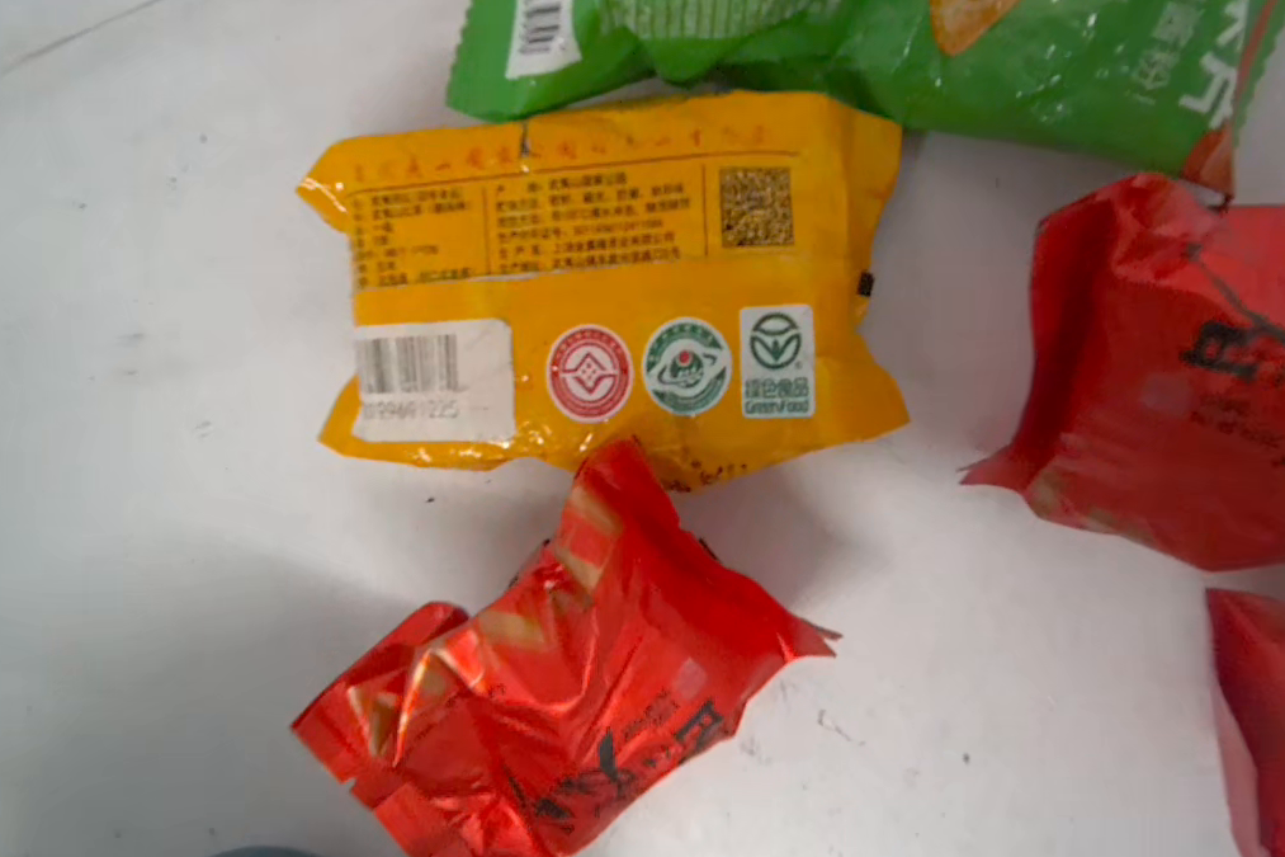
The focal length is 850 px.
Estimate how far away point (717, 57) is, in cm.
14.4
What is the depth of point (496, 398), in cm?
15.0
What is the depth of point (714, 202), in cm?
14.1
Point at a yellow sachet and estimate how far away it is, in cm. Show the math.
Position in the image: (610, 268)
Opposite edges: (354, 323), (867, 278)
Apparent size = √((867 − 354)² + (323 − 278)²) = 515 px
Real size ≈ 9.2 cm
Distance from the camera = focal length × real size ÷ apparent size = 850 × 9.2 ÷ 515 = 15.2 cm
